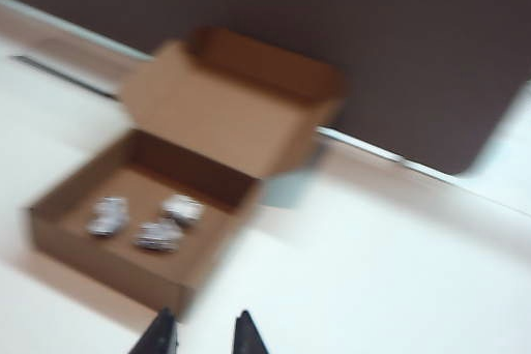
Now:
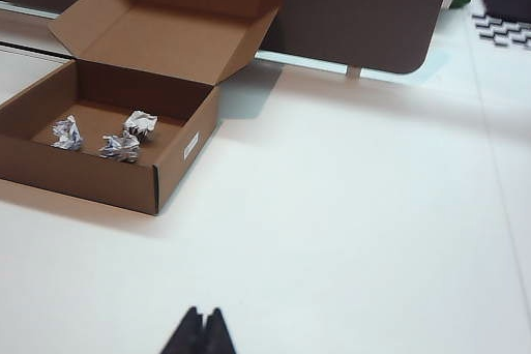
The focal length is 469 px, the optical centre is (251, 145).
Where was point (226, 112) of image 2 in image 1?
[267, 199]
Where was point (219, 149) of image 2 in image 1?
[253, 243]
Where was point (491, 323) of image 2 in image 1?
out of view
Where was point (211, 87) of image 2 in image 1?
[259, 180]
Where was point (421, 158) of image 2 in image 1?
[457, 289]
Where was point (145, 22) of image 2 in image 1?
[203, 88]
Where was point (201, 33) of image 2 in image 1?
[256, 111]
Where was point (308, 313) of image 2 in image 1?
out of view
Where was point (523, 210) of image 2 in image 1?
out of view
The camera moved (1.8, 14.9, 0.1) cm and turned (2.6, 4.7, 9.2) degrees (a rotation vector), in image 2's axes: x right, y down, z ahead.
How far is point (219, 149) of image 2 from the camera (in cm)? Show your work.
Match in image 1: (253, 243)
Lens distortion: small
Corrected for the turn = (253, 243) rotated by (-2.6, -4.7, -9.2) degrees = (232, 267)
Shift in y = 267 − 149 = 118 px
Pixels from centre = 267 − 145 = 122 px
Depth = (focal length × move down − pixels from centre × move ahead) / shift = (469 × 14.9 − 122 × 0.1) / 118 = (6988.1 − 12.2) / 118 = 6975.9 / 118 = 59.1 cm
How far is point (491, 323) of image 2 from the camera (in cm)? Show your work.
Match in image 1: out of view, so can't triangulate
Depth by eye ≈ 39.9 cm
